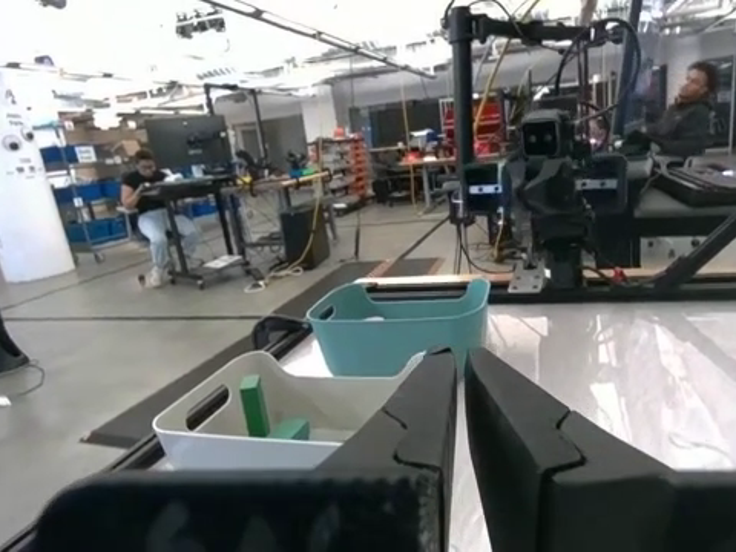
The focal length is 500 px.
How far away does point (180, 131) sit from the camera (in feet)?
14.78

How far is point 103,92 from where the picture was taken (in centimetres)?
514.0

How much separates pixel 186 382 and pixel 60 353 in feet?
4.35

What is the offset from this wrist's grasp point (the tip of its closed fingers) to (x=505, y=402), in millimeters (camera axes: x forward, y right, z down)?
(-32, 1, 0)

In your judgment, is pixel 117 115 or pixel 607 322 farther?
pixel 117 115

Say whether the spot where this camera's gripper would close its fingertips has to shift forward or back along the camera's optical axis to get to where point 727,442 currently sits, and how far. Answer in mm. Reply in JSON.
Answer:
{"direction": "forward", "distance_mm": 251}

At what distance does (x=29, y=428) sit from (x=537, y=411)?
3160 millimetres

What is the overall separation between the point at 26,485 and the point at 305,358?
2.12 m

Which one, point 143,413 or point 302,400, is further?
point 143,413

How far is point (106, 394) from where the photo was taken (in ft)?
9.24

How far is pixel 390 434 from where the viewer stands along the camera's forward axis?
66 millimetres

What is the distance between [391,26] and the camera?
4.75m

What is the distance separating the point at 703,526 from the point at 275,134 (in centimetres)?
551.6

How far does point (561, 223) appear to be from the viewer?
68.2 centimetres

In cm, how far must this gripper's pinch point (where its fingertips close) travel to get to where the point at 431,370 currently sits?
2.0

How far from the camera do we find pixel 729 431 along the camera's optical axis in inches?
14.55

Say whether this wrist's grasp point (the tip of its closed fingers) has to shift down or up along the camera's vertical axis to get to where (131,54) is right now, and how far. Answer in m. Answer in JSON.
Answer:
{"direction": "up", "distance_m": 2.107}

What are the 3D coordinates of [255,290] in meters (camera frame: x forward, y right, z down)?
(4.003, -0.872, 0.116)

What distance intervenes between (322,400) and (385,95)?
16.687 ft

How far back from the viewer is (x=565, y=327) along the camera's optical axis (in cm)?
60.6

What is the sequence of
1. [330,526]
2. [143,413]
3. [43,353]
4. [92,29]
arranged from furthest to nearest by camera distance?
[92,29] > [43,353] > [143,413] > [330,526]

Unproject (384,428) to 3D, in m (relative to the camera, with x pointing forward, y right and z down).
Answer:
(0.068, 0.002, 0.021)

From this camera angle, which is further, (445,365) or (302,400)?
(302,400)

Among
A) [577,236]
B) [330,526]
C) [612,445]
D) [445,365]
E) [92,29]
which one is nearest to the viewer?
[330,526]

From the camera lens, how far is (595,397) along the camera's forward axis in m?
0.45

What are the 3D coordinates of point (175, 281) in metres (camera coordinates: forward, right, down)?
(4.670, -1.726, 0.050)
